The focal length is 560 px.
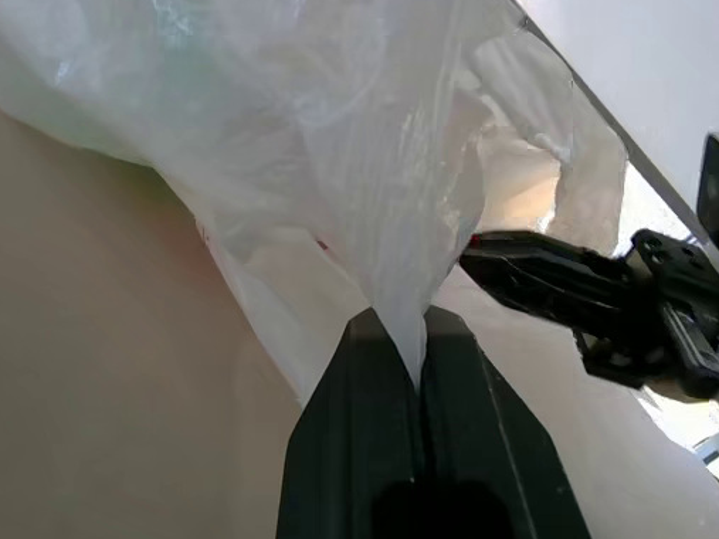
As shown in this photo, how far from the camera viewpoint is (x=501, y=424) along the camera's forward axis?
65 mm

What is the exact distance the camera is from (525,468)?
0.202 feet

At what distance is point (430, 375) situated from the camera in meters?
0.072

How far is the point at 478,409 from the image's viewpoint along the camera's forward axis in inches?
2.62

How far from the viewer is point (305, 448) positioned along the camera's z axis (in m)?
0.064

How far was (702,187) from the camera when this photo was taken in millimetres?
230

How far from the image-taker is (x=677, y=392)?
231mm

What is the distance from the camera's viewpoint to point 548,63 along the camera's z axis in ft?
0.655

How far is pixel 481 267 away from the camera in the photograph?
0.226 meters

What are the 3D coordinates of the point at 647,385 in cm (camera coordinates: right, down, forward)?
(12.4, 5.0, 24.1)

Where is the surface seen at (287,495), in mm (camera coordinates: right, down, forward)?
(-8, 25, 60)
